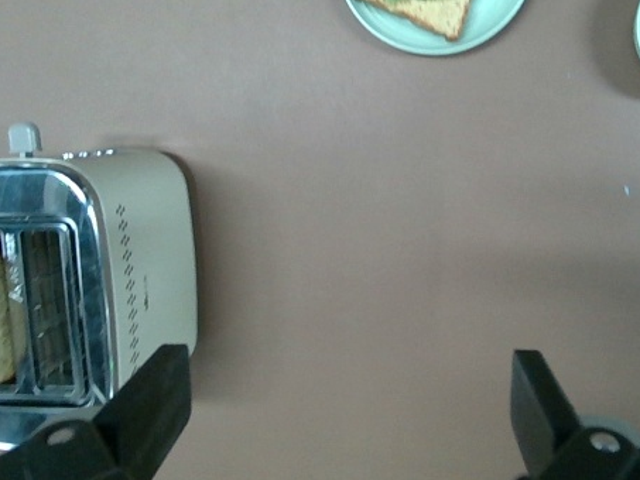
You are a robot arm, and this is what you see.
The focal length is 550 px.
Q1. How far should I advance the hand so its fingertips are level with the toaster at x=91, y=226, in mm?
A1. 275

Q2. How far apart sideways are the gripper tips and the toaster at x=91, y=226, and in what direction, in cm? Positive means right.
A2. -22.8

